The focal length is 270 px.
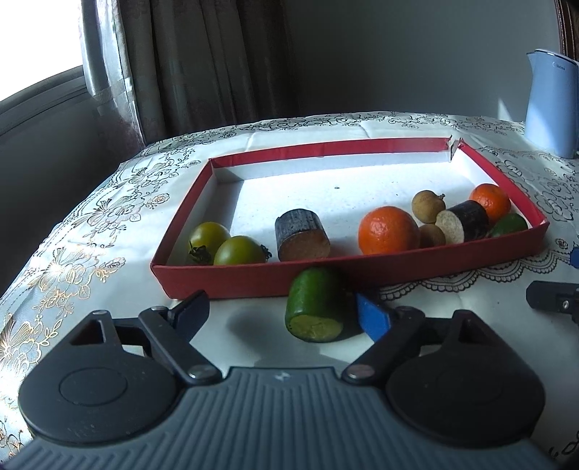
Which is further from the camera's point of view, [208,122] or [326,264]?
[208,122]

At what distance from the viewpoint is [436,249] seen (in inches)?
5.45

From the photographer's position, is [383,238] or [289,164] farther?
[289,164]

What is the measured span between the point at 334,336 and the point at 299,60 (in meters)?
1.26

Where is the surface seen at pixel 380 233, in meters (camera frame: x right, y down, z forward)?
(0.059, 0.002, 0.154)

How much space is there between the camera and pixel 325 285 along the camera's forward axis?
0.14 meters

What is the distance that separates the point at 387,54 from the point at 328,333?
1.18m

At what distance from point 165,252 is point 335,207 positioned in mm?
151

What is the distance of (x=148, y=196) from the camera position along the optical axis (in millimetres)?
325

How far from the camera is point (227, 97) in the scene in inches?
31.08

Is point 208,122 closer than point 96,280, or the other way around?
point 96,280

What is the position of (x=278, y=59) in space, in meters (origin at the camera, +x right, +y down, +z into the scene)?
(-0.015, -0.770, 1.046)

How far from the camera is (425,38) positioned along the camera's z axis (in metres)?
0.78

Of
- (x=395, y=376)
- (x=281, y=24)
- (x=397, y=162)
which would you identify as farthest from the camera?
(x=281, y=24)

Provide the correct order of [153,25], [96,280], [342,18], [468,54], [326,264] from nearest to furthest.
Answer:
[326,264] → [96,280] → [153,25] → [468,54] → [342,18]

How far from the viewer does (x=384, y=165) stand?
299mm

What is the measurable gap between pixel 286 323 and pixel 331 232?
98 millimetres

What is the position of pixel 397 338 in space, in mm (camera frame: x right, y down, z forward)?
(36, 34, 75)

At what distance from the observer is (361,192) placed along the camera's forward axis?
0.26 metres

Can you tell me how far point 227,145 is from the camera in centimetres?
44.2

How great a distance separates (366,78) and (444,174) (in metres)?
0.95

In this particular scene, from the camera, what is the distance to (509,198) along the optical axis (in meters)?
0.19

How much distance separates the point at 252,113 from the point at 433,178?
2.550ft
